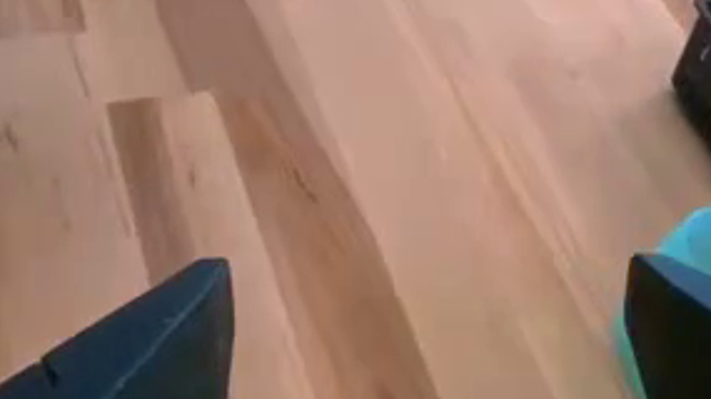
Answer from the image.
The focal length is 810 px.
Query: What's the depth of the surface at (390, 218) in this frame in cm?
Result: 33.0 cm.
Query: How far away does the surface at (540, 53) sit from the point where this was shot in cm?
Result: 40.2 cm.
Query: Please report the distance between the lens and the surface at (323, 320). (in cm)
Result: 30.0 cm.
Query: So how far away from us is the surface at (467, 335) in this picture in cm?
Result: 31.1 cm.
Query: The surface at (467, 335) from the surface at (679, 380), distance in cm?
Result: 22.1 cm.
